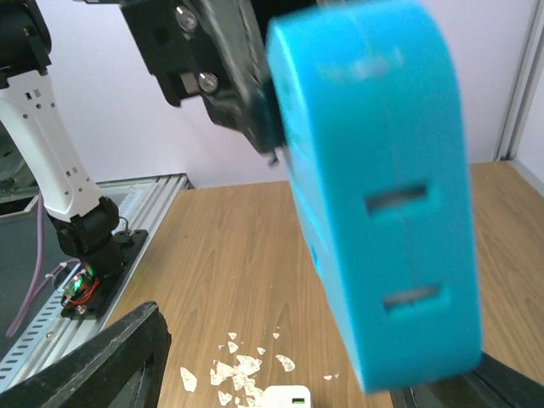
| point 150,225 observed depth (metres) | 0.67 |
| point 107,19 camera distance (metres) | 0.63 |
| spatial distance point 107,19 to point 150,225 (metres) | 0.41 |
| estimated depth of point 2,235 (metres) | 0.73 |
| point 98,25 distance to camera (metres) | 0.64 |
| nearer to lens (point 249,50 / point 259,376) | point 249,50 |
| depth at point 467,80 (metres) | 0.63 |
